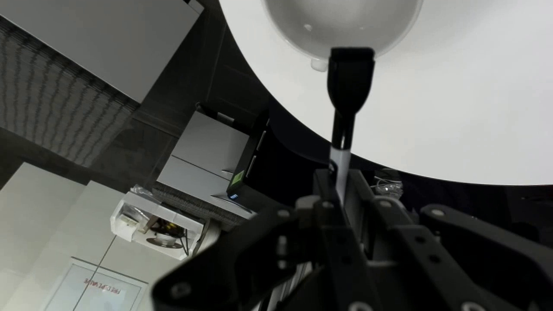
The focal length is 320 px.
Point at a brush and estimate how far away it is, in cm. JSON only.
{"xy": [344, 125], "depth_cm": 15.5}
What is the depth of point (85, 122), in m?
1.109
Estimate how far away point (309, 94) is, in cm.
45.2
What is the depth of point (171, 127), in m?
2.198
